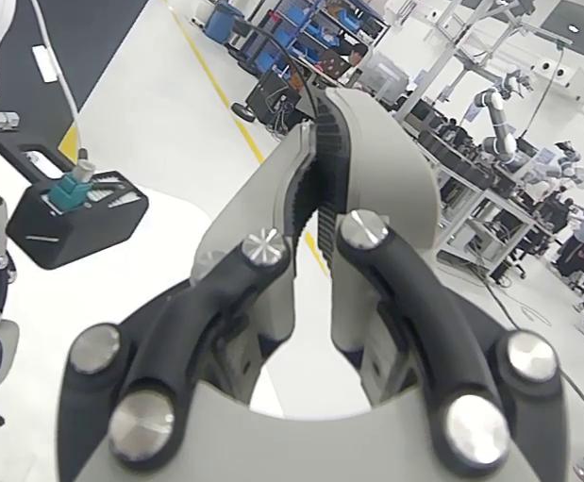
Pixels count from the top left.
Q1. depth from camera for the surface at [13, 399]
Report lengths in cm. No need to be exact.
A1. about 45 centimeters

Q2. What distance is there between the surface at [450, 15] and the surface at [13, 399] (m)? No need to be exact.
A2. about 6.96 meters

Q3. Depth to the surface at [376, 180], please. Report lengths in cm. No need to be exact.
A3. about 11 centimeters

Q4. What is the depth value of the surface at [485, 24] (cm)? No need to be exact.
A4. about 603 centimeters

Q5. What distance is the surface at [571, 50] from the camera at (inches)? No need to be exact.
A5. about 234 inches

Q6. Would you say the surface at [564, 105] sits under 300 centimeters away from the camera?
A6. no

